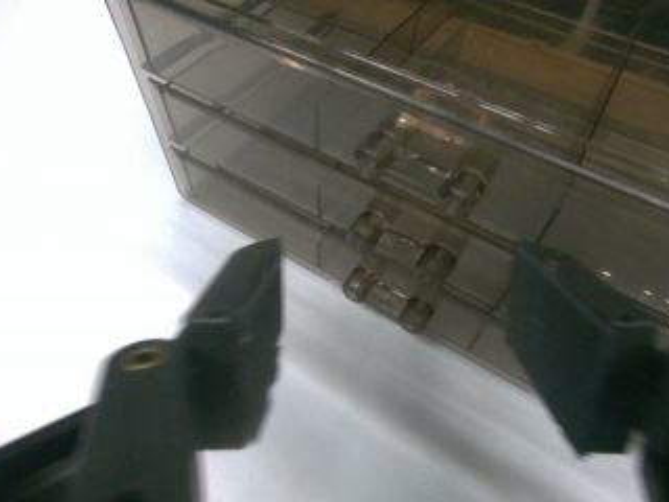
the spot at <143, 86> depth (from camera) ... 17.3 centimeters
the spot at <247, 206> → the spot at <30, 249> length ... 10.4 centimeters
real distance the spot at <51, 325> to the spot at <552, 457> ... 20.3 centimeters
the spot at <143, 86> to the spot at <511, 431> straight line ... 18.9 centimeters
